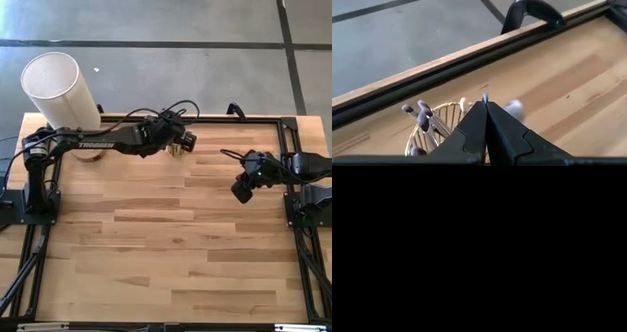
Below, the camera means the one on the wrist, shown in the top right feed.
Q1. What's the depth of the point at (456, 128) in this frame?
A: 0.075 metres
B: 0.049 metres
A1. A

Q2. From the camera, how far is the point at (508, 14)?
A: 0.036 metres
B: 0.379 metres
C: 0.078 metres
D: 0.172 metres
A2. B

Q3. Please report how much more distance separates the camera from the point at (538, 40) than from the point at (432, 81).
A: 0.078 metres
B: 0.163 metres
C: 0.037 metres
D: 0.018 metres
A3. A

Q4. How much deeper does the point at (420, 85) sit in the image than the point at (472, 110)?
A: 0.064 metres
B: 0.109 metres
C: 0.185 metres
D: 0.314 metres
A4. C

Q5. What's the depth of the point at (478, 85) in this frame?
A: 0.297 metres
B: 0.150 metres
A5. A

